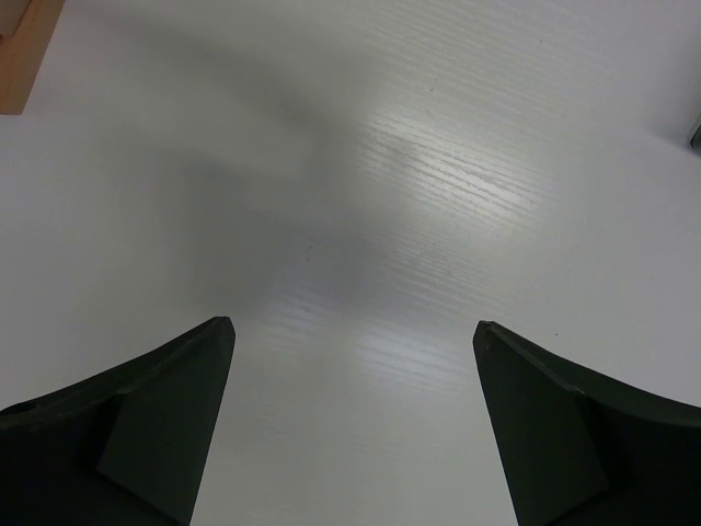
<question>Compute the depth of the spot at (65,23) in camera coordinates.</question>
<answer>19.0 cm</answer>
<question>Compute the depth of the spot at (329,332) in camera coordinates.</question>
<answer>24.3 cm</answer>
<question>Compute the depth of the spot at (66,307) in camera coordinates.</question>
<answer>23.2 cm</answer>
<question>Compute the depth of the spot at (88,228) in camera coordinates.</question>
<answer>21.9 cm</answer>
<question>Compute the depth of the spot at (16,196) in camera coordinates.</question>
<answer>21.3 cm</answer>
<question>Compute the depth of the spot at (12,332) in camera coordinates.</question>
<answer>23.5 cm</answer>
